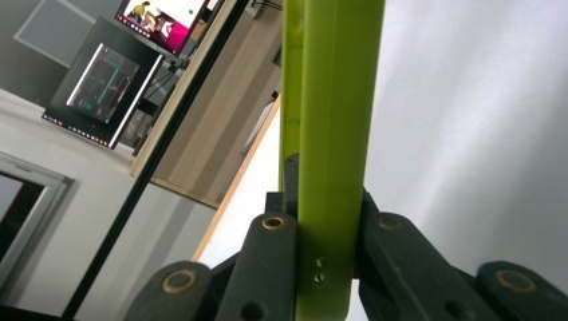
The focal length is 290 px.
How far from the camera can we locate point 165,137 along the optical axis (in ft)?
3.423

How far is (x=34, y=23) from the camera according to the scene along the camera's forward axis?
205.1 cm

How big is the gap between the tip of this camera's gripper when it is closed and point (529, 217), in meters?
0.098

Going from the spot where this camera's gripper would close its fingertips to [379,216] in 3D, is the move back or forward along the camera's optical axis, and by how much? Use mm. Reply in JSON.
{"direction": "back", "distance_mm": 35}

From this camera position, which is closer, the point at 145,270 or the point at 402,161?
the point at 402,161

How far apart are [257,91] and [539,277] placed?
1506 mm

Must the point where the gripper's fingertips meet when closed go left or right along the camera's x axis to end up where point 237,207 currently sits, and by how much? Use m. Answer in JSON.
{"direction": "left", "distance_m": 0.074}

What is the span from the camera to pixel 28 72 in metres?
2.066

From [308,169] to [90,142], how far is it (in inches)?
70.62

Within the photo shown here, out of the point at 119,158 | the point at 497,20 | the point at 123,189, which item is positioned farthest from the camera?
the point at 119,158

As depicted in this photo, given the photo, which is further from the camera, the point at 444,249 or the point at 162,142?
the point at 162,142

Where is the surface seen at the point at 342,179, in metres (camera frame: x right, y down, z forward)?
(0.014, 0.005, 0.072)

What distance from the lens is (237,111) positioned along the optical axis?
4.852 ft

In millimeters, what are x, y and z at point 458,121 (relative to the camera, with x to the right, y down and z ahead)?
(106, -24, 176)

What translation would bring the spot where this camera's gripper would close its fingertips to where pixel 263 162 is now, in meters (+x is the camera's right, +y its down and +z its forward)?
(-0.039, -0.005, 0.290)

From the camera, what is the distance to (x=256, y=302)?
0.050 meters

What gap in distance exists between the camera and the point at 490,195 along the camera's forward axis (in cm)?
14.1

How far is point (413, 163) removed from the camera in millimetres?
189

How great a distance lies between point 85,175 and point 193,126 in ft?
1.632

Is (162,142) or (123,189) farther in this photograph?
(123,189)

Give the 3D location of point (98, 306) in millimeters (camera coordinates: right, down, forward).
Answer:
(-859, 676, 1329)

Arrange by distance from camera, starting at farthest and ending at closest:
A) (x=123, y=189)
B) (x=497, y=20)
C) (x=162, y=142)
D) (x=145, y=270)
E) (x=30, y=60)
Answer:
(x=30, y=60) > (x=145, y=270) > (x=123, y=189) > (x=162, y=142) > (x=497, y=20)

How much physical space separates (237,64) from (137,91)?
63.3 centimetres

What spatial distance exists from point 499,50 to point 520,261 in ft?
0.416

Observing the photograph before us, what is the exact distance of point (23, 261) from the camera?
1.170 m

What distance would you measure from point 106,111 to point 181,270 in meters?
1.824

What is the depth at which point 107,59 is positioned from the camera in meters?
1.542
